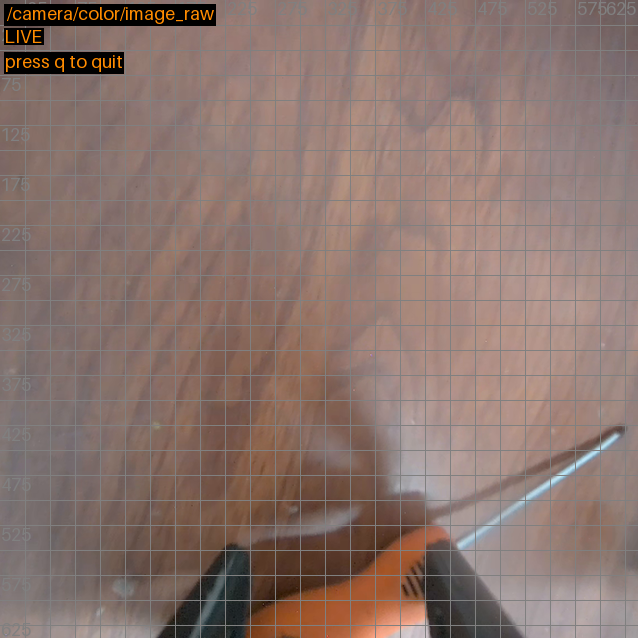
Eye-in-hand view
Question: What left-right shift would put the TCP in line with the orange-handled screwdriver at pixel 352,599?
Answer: 0.3 cm to the right.

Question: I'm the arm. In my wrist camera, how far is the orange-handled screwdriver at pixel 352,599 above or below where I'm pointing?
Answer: 0.7 cm down.

